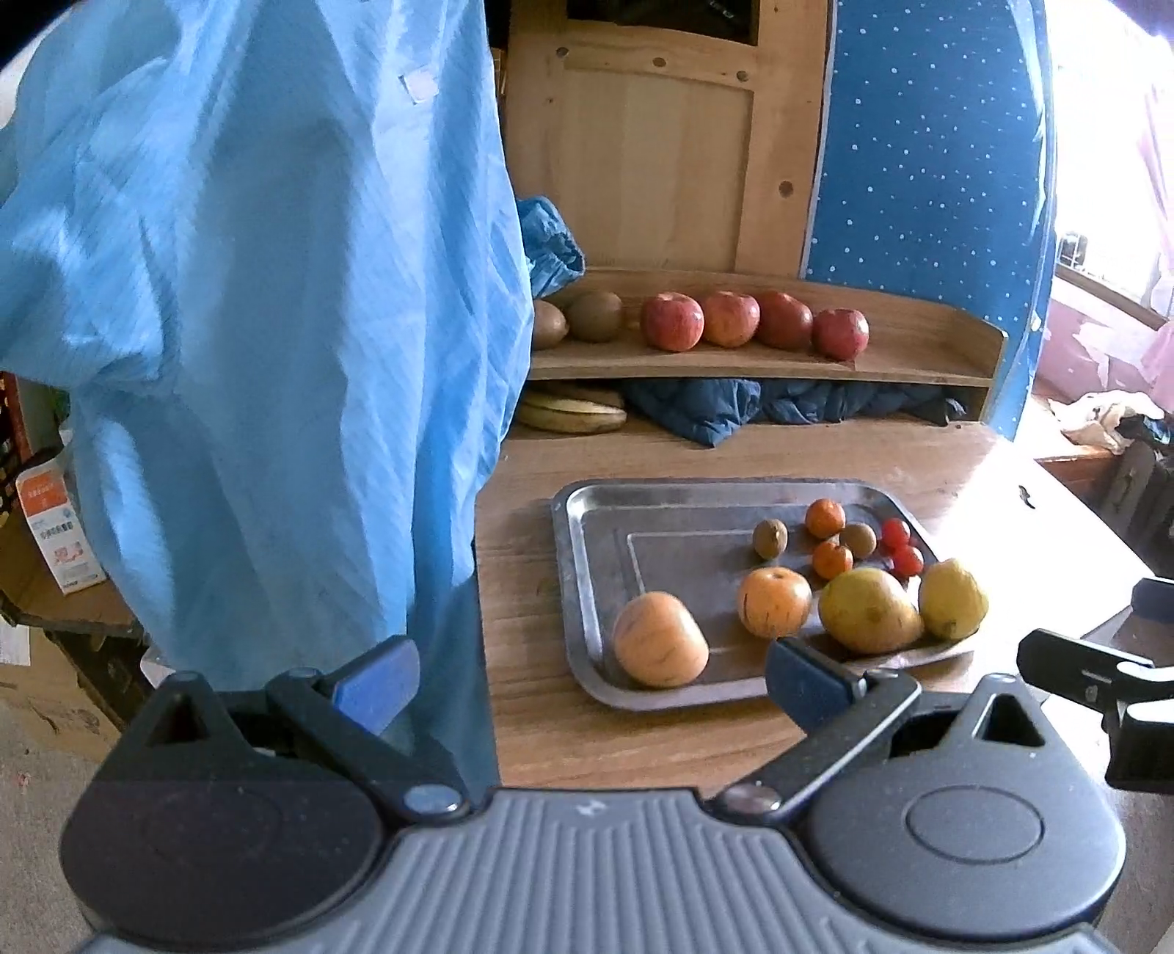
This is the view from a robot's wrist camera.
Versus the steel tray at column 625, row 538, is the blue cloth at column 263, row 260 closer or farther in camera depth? Closer
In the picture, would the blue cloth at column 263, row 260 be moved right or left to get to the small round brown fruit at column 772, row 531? Right
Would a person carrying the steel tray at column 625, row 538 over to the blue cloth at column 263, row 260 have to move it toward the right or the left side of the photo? Left
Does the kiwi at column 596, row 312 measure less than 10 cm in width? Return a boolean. True
